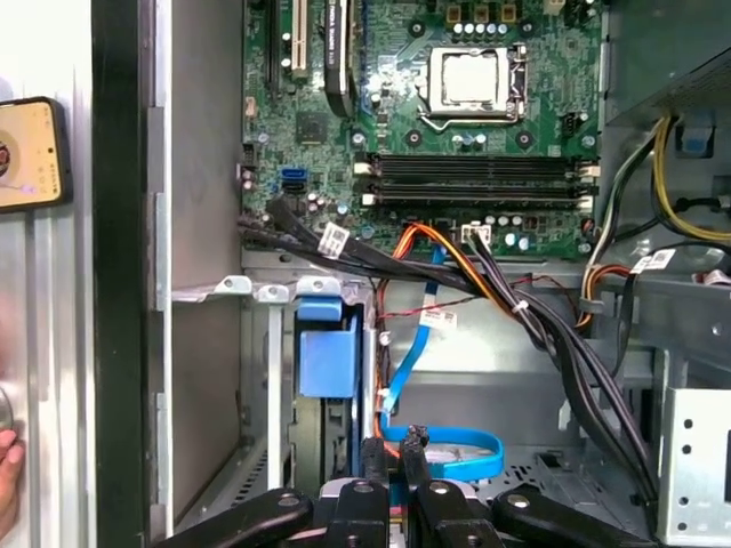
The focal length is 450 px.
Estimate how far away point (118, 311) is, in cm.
16.5
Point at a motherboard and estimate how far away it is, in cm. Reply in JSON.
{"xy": [446, 114], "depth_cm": 30.6}
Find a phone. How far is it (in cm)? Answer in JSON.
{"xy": [34, 137], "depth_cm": 32.9}
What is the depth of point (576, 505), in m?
0.27
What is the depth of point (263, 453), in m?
0.30
